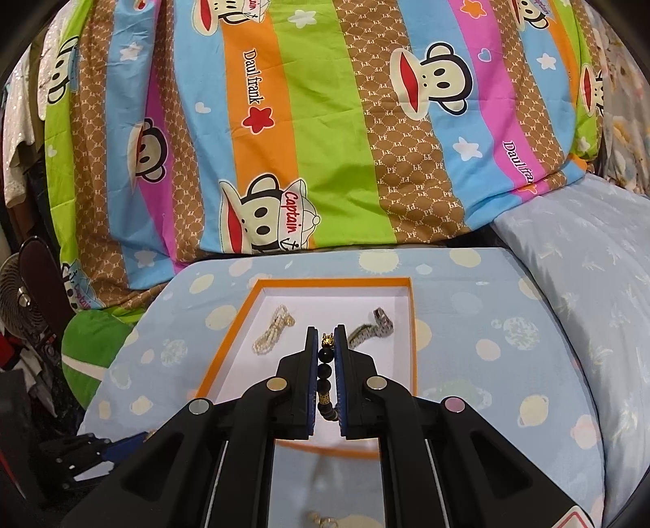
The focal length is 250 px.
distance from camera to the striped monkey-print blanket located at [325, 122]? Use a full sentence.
Along the camera's viewing axis, the striped monkey-print blanket located at [325, 122] is 44.3 cm out.

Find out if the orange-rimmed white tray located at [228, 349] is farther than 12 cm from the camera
Yep.

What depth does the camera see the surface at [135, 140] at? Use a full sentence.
From the viewpoint of this photo, the surface at [135, 140] is 41.4 cm away.

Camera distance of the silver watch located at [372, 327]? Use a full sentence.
The image puts the silver watch located at [372, 327] at a depth of 27.2 cm.

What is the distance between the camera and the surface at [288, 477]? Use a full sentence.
The distance between the lens and the surface at [288, 477] is 16.4 cm.

